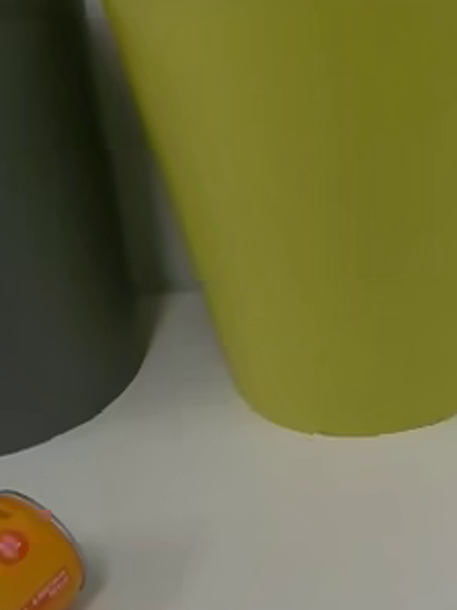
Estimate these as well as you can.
The z-distance from the camera to the point at x=162, y=488 is 15.3 inches.
The estimated distance from the point at x=330, y=111 to the point at x=162, y=488 is 7.7 inches.
A straight line from the point at x=318, y=537 to the point at x=445, y=531 would be 2.1 inches long.
In this image, the depth of the point at x=169, y=291 is roughly 22.3 inches.
When the point at x=353, y=332 and the point at x=330, y=111 are compared by camera distance, the farther is the point at x=353, y=332.
The distance between the lens and the point at x=445, y=531 is 13.0 inches.
The camera's distance to the point at x=136, y=152 comes out to 20.0 inches.
Between the point at x=353, y=332 and the point at x=136, y=152, the distance is 8.5 inches.
